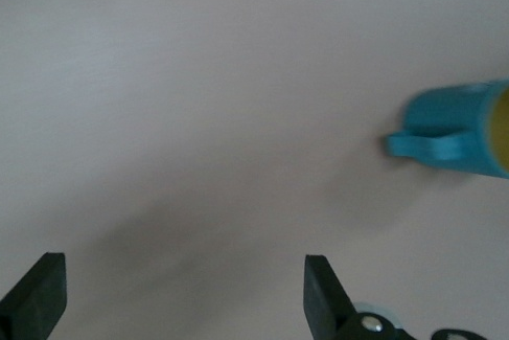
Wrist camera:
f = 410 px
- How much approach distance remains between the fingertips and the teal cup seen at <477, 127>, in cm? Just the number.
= 13.7
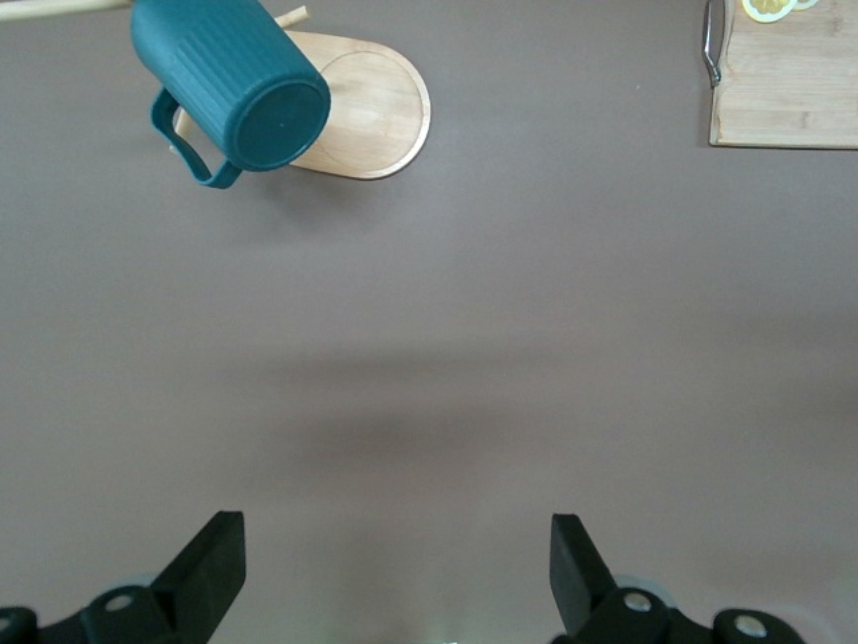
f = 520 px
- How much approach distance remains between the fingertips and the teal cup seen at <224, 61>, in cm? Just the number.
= 13.8
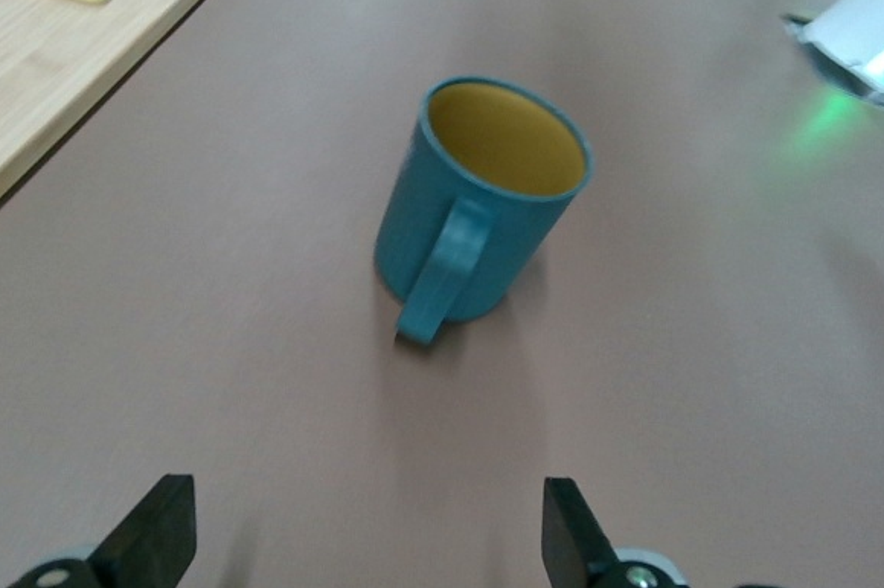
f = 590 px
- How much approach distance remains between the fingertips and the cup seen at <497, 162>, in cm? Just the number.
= 15.1
